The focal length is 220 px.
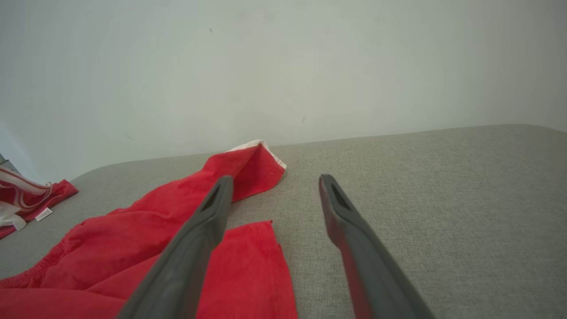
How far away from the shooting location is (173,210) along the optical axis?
211mm

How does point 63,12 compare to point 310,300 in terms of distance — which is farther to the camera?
point 63,12

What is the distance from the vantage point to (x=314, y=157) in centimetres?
34.4

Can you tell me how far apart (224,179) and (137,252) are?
0.162 meters

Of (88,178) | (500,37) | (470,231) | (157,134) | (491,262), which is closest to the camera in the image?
(491,262)

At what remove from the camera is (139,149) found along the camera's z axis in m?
0.683

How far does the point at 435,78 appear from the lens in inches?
17.59

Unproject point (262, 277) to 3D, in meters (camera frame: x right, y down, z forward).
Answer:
(-0.017, 0.100, 0.180)

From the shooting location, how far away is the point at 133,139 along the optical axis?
66.9 cm

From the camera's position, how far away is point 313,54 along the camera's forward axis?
0.469 metres

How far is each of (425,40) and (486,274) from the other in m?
0.437

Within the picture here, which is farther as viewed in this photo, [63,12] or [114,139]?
[114,139]

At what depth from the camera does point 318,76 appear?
0.489 metres

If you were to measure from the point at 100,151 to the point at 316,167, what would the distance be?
788mm

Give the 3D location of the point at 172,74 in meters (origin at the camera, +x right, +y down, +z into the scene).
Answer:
(-0.281, -0.213, 0.547)

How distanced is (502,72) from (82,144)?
1184 millimetres

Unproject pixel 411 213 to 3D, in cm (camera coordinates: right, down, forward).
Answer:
(12.6, 5.5, 21.1)

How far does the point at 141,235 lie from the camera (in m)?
0.203

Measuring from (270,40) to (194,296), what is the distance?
505 millimetres

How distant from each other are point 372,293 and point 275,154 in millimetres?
337

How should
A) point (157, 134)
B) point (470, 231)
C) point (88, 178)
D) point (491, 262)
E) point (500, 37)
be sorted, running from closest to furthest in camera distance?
point (491, 262) → point (470, 231) → point (500, 37) → point (88, 178) → point (157, 134)

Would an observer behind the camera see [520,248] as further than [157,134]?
No

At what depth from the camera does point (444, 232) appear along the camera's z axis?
18.7cm
